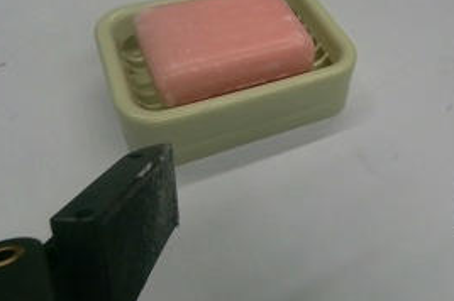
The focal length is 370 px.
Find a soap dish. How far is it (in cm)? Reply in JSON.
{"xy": [219, 122], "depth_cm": 16.9}
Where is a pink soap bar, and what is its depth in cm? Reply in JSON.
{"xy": [226, 43], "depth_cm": 16.6}
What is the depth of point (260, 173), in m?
0.181
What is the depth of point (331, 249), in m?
0.163
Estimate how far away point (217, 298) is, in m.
0.147
